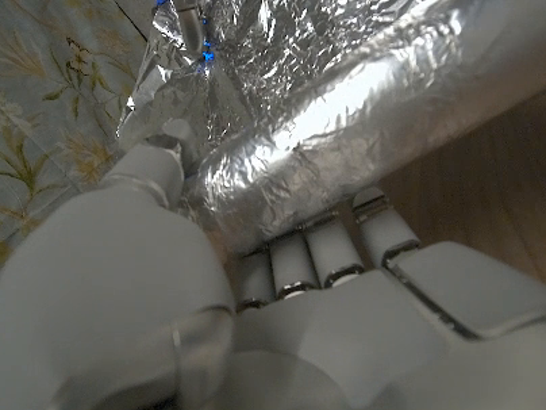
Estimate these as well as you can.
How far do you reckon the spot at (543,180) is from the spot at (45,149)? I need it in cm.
62.3 cm
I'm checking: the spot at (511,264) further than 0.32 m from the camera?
no
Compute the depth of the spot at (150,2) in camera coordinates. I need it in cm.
86.9 cm
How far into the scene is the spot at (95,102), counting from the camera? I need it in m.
0.614 m
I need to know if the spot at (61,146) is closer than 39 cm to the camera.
no
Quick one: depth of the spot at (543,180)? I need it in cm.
16.3 cm
